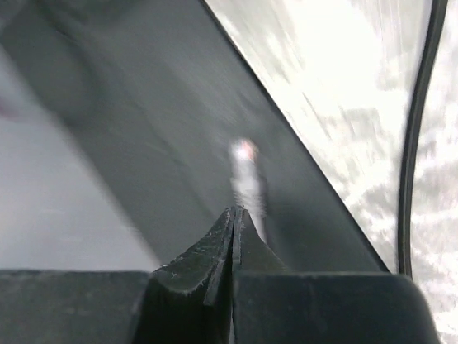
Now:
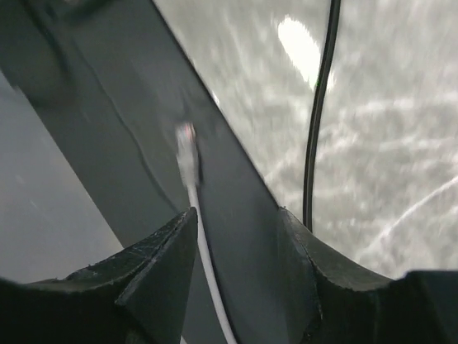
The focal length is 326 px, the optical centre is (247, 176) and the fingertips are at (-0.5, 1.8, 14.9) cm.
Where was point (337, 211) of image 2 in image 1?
[444, 241]
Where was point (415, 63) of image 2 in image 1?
out of view
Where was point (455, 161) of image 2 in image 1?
out of view
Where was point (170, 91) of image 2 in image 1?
[217, 95]
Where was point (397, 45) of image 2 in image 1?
out of view
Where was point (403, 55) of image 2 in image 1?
out of view
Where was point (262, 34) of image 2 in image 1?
[337, 11]
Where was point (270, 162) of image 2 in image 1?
[352, 181]
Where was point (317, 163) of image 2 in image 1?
[415, 180]
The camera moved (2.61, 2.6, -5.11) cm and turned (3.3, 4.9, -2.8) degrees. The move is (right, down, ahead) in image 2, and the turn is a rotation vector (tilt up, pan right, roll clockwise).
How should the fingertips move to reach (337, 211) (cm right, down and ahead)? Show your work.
Match in image 1: (444, 241)
Lens distortion: small
Without the rotation = (444, 241) rotated by (-3.3, -4.9, 2.8) degrees = (406, 266)
Shift in x = 406 - 337 = 69 px
Pixels from centre = 406 - 247 = 159 px
Depth = (focal length × move right - pixels from centre × move ahead) / shift = (326 × 2.61 - 159 × (-5.11)) / 69 = (850.86 - (-812.49)) / 69 = 1663.35 / 69 = 24.1 cm
Right of the camera = (x - centre x) × depth / focal length = (337 - 247) × 24.1 / 326 = 6.7 cm
Down from the camera = (y - centre y) × depth / focal length = (211 - 176) × 24.1 / 326 = 2.6 cm
Offset = (right, down, depth) - fingertips = (6.7, 2.6, 24.1) - (-0.5, 1.8, 14.9) = (7.2, 0.8, 9.2) cm
Between the fingers? no
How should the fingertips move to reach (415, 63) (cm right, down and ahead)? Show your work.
Match in image 1: out of view, so can't triangulate
Depth by eye ≈ 22.3 cm
Right of the camera ≈ 11.7 cm
Down from the camera ≈ -7.9 cm
Offset = (right, down, depth) - fingertips = (11.7, -7.9, 22.3) - (-0.5, 1.8, 14.9) = (12.2, -9.7, 7.4) cm
Between the fingers? no
